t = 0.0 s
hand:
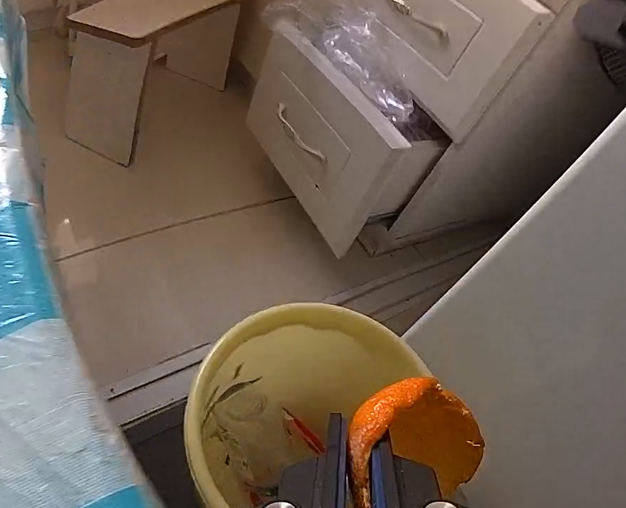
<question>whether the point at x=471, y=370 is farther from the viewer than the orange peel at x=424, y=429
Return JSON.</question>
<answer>{"value": true}</answer>
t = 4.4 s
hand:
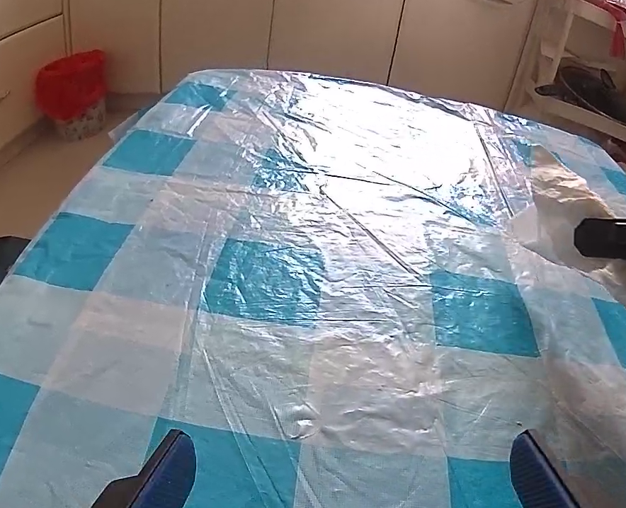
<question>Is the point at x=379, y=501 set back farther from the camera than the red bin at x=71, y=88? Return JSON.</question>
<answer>{"value": false}</answer>
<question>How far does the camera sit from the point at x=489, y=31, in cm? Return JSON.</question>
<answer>{"value_cm": 107.1}</answer>
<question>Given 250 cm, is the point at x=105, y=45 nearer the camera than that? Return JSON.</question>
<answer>{"value": true}</answer>
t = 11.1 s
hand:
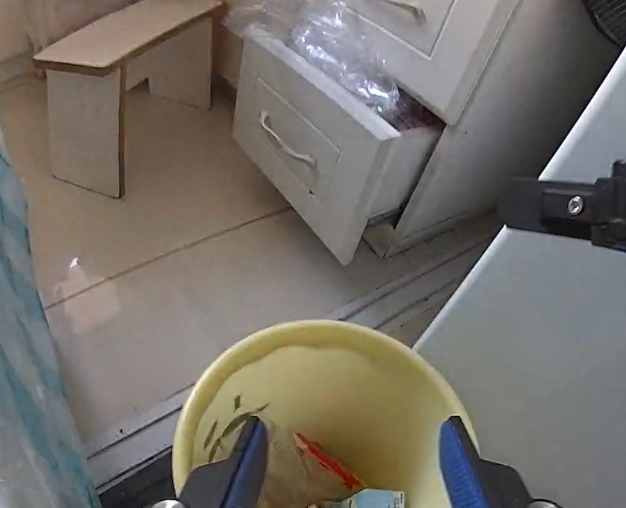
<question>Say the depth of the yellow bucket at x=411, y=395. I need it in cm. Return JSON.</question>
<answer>{"value_cm": 33.6}</answer>
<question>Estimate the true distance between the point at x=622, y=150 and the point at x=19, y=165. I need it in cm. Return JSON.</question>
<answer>{"value_cm": 95.1}</answer>
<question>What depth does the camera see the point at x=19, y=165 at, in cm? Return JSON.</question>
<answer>{"value_cm": 73.4}</answer>
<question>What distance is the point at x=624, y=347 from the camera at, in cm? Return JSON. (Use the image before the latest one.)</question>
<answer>{"value_cm": 19.8}</answer>
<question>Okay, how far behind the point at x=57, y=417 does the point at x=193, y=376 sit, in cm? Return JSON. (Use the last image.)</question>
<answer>{"value_cm": 28.5}</answer>
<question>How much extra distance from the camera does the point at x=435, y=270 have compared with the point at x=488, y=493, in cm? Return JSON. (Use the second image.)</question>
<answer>{"value_cm": 9.9}</answer>
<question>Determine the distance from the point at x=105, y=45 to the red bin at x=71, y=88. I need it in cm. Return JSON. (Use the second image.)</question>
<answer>{"value_cm": 23.7}</answer>
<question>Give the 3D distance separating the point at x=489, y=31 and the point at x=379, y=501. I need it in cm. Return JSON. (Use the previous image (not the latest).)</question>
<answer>{"value_cm": 128.8}</answer>
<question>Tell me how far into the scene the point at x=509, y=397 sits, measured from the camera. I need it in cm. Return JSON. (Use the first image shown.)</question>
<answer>{"value_cm": 38.6}</answer>
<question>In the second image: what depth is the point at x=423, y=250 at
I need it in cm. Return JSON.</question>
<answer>{"value_cm": 24.5}</answer>
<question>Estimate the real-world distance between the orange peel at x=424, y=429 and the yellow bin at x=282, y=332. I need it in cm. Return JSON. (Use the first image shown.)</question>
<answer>{"value_cm": 26.2}</answer>
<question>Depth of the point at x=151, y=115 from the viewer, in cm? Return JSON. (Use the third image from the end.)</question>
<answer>{"value_cm": 84.0}</answer>
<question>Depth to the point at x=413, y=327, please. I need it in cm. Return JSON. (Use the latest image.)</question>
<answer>{"value_cm": 66.6}</answer>
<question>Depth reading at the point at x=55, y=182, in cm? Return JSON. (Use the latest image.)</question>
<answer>{"value_cm": 72.0}</answer>
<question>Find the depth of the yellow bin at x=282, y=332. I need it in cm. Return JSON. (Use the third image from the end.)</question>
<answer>{"value_cm": 37.3}</answer>
